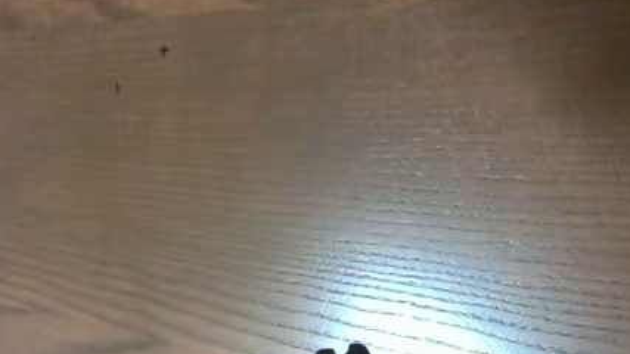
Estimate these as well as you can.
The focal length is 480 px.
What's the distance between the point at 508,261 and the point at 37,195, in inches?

11.0

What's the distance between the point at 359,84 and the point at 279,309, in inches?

4.6

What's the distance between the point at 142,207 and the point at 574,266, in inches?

8.6

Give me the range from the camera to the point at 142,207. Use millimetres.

272

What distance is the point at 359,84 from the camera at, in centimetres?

21.4

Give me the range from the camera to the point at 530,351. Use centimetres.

19.0

